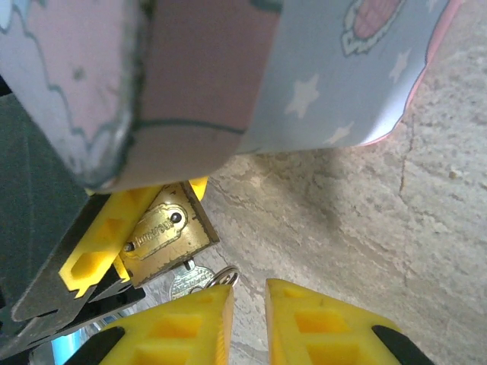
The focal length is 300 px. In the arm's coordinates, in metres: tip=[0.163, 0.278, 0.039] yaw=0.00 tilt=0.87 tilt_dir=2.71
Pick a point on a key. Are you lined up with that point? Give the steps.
Key: pixel (190, 283)
Going straight down, the gripper lands at: (293, 273)
Error right in the picture ≈ -0.068 m
Error up in the picture ≈ -0.026 m
Picture right, in the arm's axes = (cos(yaw), sin(yaw)) = (cos(0.00), sin(0.00)) = (1.000, 0.000)
Picture up, in the arm's axes = (-sin(yaw), cos(yaw)) = (0.000, 1.000)
Move = error right × picture right + error up × picture up = -0.068 × (1.000, 0.000) + (-0.026) × (0.000, 1.000) = (-0.068, -0.026) m
Target = tip + move = (0.163, 0.278) + (-0.068, -0.026) = (0.095, 0.252) m
Distance to move = √((-0.068)² + (-0.026)²) = 0.073 m
Lined up (within 0.02 m)? 0.073 ≥ 0.02, so no
